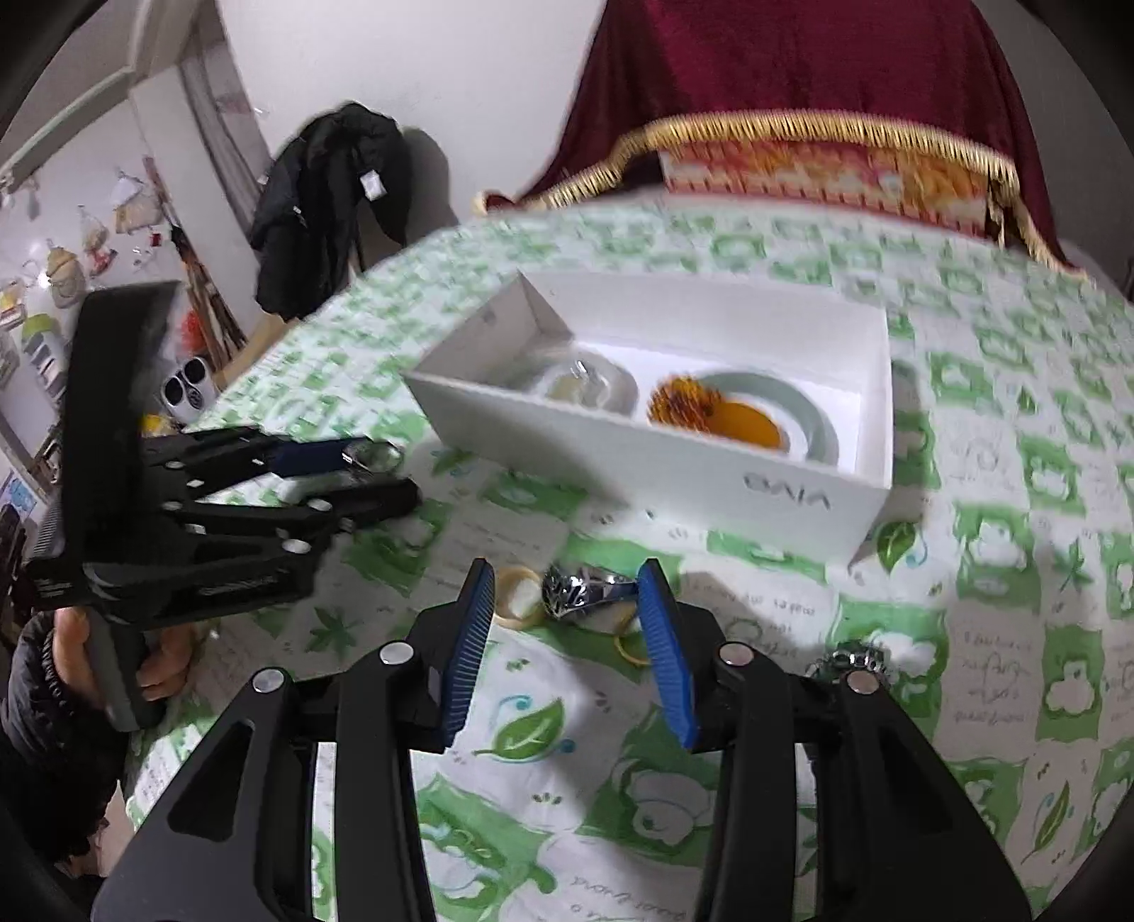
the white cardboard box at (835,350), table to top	4.1 cm
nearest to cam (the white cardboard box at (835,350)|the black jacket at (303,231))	the white cardboard box
